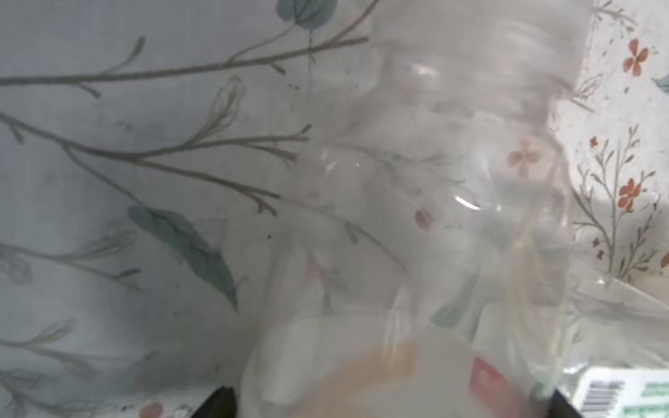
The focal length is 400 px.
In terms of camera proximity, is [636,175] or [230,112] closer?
[230,112]

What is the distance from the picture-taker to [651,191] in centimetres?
15.0

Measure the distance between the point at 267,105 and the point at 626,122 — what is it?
0.13 metres

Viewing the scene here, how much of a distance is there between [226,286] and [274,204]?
2.4cm

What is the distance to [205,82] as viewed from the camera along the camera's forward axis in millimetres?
94

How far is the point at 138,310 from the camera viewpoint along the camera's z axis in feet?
0.34

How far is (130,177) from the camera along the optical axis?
0.10 metres

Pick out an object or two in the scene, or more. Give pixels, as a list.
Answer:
- clear bottle (403,208)

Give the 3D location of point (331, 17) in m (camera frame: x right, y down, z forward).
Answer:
(0.000, -0.045, 0.097)

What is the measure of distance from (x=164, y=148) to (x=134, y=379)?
5.6cm

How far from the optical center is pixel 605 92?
0.423ft

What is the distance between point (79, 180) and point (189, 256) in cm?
2.8

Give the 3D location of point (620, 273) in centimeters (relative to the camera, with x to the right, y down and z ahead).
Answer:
(12.3, 2.6, 15.8)

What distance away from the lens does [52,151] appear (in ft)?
0.30

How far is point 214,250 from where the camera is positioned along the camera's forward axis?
0.11 metres

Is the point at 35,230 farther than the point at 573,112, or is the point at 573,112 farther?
the point at 573,112

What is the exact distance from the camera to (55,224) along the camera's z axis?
0.09m
